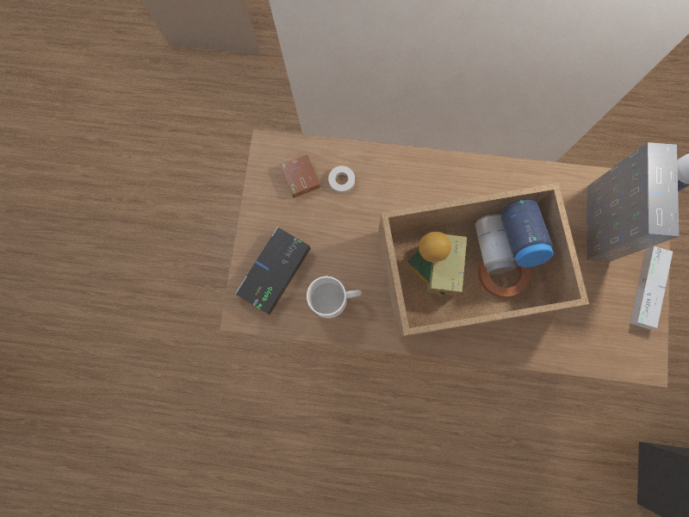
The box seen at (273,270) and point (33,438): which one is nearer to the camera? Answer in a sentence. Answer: From the camera's viewpoint, the closer of the box seen at (273,270) and point (33,438) is the box seen at (273,270).
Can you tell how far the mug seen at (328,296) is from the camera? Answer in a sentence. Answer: The mug seen at (328,296) lies at roughly 124 cm from the camera.
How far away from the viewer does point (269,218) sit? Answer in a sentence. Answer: The estimated depth of point (269,218) from the camera is 128 cm.
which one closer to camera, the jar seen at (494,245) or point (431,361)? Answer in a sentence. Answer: Comparing the jar seen at (494,245) with point (431,361), the nearer to the camera is the jar seen at (494,245).
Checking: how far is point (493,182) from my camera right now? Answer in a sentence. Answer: In camera coordinates, point (493,182) has a depth of 129 cm.
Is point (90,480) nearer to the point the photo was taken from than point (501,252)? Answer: No
